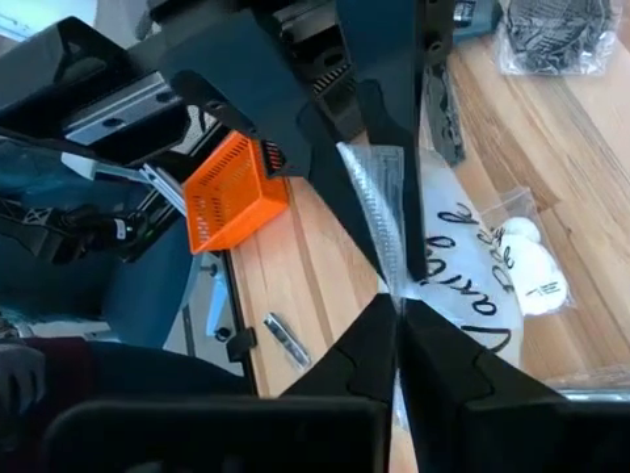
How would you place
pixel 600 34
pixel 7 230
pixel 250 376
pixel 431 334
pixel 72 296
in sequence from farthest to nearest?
pixel 72 296 > pixel 7 230 > pixel 250 376 > pixel 600 34 > pixel 431 334

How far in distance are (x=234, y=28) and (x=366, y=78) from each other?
1.29 inches

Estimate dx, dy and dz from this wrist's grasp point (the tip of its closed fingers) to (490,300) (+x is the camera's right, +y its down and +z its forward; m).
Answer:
(0.029, -0.001, 0.009)

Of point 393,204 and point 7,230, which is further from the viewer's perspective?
point 7,230

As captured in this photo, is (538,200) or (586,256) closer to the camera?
(586,256)

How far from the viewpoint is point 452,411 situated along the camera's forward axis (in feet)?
0.197

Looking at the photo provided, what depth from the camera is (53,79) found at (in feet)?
0.407

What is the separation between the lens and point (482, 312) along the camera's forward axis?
0.114 metres

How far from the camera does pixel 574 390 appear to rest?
28.8cm

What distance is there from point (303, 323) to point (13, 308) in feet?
4.436

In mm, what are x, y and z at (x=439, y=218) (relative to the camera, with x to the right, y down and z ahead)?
(38, -5, 127)

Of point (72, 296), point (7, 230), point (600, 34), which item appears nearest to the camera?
point (600, 34)

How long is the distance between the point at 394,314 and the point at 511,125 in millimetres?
321

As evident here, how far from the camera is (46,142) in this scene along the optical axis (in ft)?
0.471

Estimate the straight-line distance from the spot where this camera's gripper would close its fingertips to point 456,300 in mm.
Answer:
18

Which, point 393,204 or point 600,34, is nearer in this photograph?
point 393,204

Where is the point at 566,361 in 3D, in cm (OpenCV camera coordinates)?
(18.5, 9.2, 29.4)

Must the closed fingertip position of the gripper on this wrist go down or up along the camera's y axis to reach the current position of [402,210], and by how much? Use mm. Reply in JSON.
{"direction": "up", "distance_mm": 25}

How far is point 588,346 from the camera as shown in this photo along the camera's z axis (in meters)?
0.285

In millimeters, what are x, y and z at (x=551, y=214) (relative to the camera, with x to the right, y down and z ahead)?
(185, -17, 315)

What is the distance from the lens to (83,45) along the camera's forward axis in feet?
0.412

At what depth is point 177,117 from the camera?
0.536ft

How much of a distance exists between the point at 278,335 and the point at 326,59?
16.19 inches

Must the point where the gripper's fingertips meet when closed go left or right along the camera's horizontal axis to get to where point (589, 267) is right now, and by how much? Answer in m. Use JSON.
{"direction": "right", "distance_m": 0.180}

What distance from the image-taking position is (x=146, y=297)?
1.431 metres

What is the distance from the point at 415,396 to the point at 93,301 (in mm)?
1748

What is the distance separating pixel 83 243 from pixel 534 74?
2.327 feet
